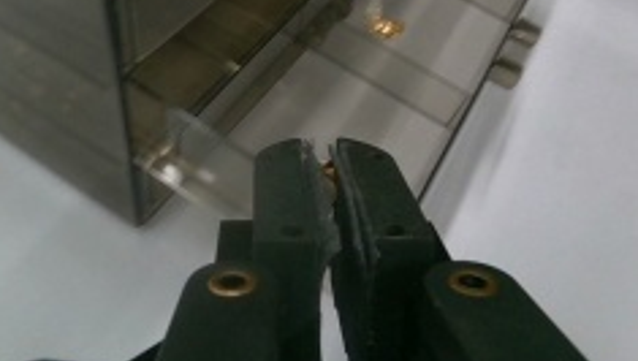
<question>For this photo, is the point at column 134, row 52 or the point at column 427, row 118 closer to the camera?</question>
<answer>The point at column 134, row 52</answer>
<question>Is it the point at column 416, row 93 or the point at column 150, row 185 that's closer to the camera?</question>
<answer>The point at column 150, row 185</answer>
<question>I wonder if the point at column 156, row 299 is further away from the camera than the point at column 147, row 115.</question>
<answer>Yes</answer>
